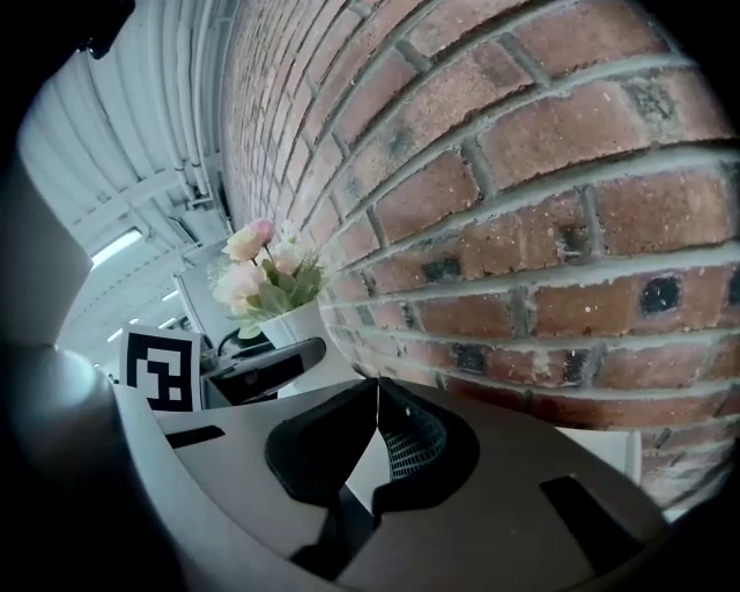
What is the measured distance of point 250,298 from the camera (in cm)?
15.2

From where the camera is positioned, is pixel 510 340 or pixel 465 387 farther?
pixel 465 387

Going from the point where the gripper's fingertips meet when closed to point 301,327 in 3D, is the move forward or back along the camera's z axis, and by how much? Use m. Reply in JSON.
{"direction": "forward", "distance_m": 0.063}

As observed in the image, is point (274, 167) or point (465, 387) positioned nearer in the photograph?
point (465, 387)

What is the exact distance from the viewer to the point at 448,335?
7.26 inches

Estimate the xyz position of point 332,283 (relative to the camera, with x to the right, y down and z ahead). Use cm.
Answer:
(-8.6, -2.2, 34.4)

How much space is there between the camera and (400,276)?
0.199 m

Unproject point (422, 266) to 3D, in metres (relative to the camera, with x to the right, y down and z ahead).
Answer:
(0.047, -0.028, 0.169)

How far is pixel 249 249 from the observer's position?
5.62 inches

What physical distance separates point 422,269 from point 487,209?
82 millimetres

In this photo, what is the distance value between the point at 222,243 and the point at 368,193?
2.050 m

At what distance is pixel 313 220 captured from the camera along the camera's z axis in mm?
286

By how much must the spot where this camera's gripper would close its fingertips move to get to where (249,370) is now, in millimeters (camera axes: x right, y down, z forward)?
(-94, 7, 9)

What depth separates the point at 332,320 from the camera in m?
0.453

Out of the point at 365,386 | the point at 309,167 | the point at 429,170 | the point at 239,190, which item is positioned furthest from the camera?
the point at 239,190

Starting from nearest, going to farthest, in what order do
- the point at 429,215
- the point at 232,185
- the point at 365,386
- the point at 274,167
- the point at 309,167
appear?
the point at 365,386 → the point at 429,215 → the point at 309,167 → the point at 274,167 → the point at 232,185

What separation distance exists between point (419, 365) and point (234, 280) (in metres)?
0.263

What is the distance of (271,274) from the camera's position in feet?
0.516

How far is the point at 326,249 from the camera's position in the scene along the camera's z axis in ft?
0.978

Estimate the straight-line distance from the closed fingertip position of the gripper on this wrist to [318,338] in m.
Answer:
0.087

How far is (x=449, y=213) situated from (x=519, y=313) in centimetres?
9.9

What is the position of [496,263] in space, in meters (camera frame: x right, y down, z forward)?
(0.091, -0.024, 0.115)

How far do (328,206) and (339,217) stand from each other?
0.028 m

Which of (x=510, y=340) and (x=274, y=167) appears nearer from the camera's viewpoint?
(x=510, y=340)

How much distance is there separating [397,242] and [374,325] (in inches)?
6.37

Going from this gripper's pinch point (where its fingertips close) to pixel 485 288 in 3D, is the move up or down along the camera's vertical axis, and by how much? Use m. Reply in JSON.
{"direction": "up", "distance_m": 0.058}

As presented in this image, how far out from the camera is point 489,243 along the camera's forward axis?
0.113 meters
